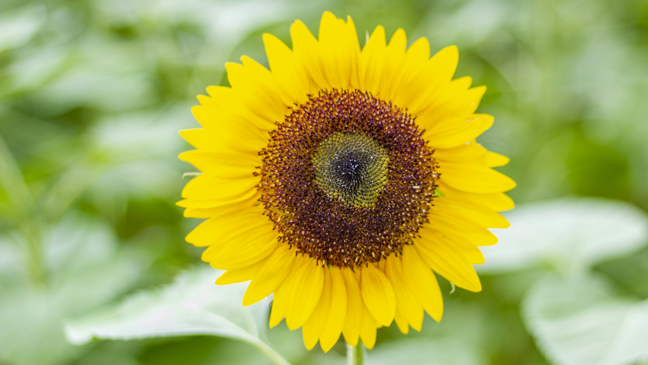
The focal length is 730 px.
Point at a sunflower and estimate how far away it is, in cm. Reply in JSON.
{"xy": [345, 179], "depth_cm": 31.2}
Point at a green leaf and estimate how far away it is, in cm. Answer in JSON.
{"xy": [175, 312], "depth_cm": 31.6}
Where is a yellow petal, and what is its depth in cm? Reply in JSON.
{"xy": [335, 311], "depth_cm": 29.5}
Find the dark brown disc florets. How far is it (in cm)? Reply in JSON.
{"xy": [348, 179], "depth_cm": 31.2}
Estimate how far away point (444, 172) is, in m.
0.305
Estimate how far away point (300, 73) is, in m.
0.301
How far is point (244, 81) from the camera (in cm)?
29.3
